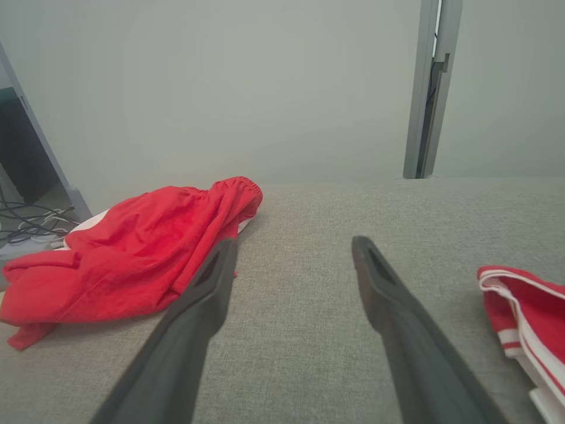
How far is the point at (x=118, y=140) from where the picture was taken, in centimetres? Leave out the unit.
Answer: 77.7
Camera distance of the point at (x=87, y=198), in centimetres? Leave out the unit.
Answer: 90.4
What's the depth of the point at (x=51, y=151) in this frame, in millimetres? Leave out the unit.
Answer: 835
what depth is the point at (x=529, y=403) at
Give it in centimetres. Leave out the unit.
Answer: 13.9
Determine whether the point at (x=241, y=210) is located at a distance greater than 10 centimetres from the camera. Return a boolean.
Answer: true
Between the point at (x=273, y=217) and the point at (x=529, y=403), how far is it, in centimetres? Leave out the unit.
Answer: 26.7
